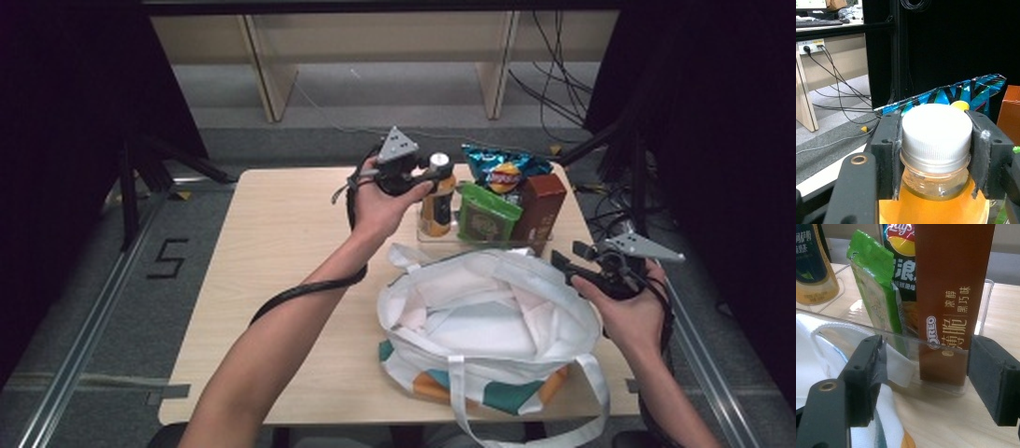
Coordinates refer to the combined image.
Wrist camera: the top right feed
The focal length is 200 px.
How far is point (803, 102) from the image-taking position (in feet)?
4.86

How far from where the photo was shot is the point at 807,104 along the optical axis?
58.67 inches

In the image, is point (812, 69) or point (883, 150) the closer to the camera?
point (883, 150)

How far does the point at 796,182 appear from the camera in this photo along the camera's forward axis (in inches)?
48.20

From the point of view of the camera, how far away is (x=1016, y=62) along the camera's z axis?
0.91 metres

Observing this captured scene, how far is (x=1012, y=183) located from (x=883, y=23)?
3.934 feet

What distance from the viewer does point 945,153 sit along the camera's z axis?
2.81 inches

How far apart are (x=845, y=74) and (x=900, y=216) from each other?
1.63 metres

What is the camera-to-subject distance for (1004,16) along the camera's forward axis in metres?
0.87

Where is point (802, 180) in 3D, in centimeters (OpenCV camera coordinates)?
(-63.2, 41.1, 123.1)

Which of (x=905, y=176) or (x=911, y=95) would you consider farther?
(x=911, y=95)

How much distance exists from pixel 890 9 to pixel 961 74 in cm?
55.1

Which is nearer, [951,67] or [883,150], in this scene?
[883,150]

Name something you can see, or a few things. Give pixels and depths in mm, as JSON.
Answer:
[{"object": "ribbed white cap", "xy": [936, 135], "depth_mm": 72}]

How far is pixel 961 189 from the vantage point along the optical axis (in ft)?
0.26

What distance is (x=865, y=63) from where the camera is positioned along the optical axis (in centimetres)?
170.2

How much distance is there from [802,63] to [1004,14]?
4.020ft

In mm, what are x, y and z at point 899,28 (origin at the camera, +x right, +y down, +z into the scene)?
(-51, -489, 1188)
